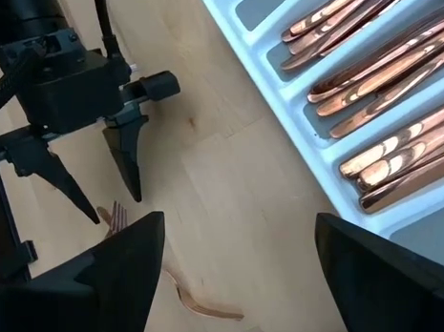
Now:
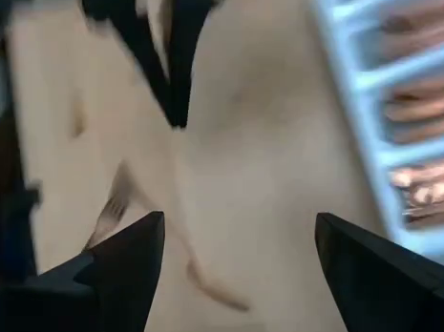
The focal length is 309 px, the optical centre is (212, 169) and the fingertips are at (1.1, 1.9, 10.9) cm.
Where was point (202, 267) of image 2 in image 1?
[192, 289]
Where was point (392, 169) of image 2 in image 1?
[341, 160]
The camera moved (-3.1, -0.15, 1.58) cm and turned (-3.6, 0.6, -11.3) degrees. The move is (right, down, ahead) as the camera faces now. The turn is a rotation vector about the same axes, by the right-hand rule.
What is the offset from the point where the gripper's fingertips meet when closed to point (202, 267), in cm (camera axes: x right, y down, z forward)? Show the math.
In image 1: (192, 289)
Lens distortion: small
With the camera's turn undone = (192, 289) rotated by (3.6, -0.6, 11.3) degrees = (168, 261)
Disparity in x = 168 - 202 = -34 px
Pixels from centre = 168 - 212 = -44 px
Depth = (focal length * move right - pixels from centre * move ahead) / disparity = (309 * (-3.1) - (-44) * 1.58) / (-34) = (-957.9 - (-69.52)) / (-34) = -888.38 / (-34) = 26.1 cm
Right of the camera = (x - centre x) * depth / focal length = (202 - 212) * 26.1 / 309 = -0.8 cm
Down from the camera = (y - centre y) * depth / focal length = (267 - 169) * 26.1 / 309 = 8.3 cm
From the fingertips = (right, down, depth) - fingertips = (-0.8, 8.3, 26.1) - (1.1, 1.9, 10.9) = (-1.9, 6.4, 15.2) cm
Between the fingers? no
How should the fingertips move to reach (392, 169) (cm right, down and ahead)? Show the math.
In image 1: (341, 160)
Lens distortion: small
With the camera's turn undone = (341, 160) rotated by (3.6, -0.6, 11.3) degrees = (339, 166)
Disparity in x = 339 - 392 = -53 px
Pixels from centre = 339 - 212 = 127 px
Depth = (focal length * move right - pixels from centre * move ahead) / disparity = (309 * (-3.1) - 127 * 1.58) / (-53) = (-957.9 - 200.66) / (-53) = -1158.56 / (-53) = 21.9 cm
Right of the camera = (x - centre x) * depth / focal length = (392 - 212) * 21.9 / 309 = 12.8 cm
Down from the camera = (y - centre y) * depth / focal length = (169 - 169) * 21.9 / 309 = 0.0 cm
From the fingertips = (right, down, depth) - fingertips = (12.8, 0.0, 21.9) - (1.1, 1.9, 10.9) = (11.7, -1.9, 11.0) cm
Between the fingers? no
